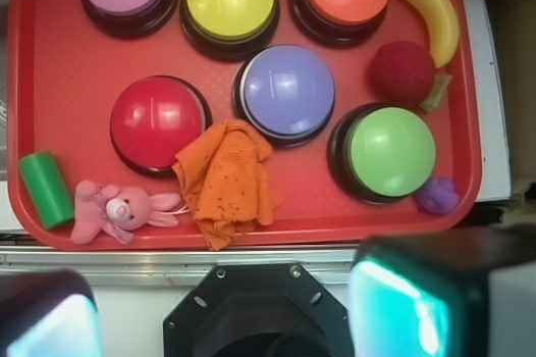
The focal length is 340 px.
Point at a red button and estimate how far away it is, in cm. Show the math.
Position in the image: (154, 122)
Opposite edges: (122, 158), (186, 85)
Size in the image = sqrt((186 - 122)^2 + (158 - 85)^2) = 97 px
Actual size: about 7.9 cm
Depth = focal length * actual size / size in the image = 340 * 7.9 / 97 = 27.7 cm
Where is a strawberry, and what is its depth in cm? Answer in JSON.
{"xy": [402, 71], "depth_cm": 25.9}
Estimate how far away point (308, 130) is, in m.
0.268
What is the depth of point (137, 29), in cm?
29.1
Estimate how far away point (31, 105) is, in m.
0.292
